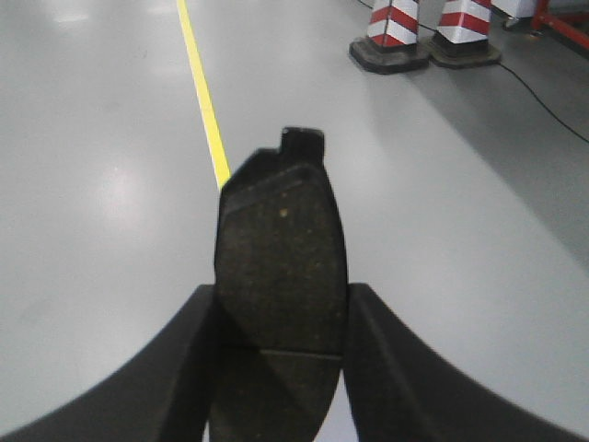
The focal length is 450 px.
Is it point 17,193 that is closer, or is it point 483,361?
point 483,361

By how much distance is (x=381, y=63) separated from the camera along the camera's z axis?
2304 millimetres

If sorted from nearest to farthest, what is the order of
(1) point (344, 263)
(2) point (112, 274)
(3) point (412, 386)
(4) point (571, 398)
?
(3) point (412, 386), (1) point (344, 263), (4) point (571, 398), (2) point (112, 274)

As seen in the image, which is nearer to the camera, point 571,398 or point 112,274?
point 571,398

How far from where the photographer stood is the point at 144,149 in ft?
6.08

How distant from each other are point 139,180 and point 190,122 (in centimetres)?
42.7

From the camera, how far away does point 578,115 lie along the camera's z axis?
2028 mm

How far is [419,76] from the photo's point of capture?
2.31m

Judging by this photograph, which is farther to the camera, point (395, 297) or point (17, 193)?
point (17, 193)

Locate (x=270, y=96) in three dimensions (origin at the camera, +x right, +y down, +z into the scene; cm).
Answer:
(-6.2, -50.8, 217.6)

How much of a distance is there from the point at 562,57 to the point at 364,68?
1084mm

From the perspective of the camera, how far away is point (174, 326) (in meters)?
0.11

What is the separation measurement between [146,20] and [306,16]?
101.5 centimetres

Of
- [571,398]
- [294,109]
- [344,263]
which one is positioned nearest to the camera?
[344,263]

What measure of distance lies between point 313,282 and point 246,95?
2.14 metres

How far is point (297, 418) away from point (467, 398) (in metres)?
0.06

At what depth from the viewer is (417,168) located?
5.775ft

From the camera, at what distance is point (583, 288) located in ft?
4.38

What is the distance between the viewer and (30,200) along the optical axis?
1.64 metres

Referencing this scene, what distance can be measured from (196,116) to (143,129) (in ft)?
0.78

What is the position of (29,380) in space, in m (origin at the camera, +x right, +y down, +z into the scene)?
(-0.630, 0.445, 1.137)

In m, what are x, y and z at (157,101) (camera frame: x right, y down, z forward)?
(-0.588, -0.471, 2.135)

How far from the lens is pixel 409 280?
1360mm
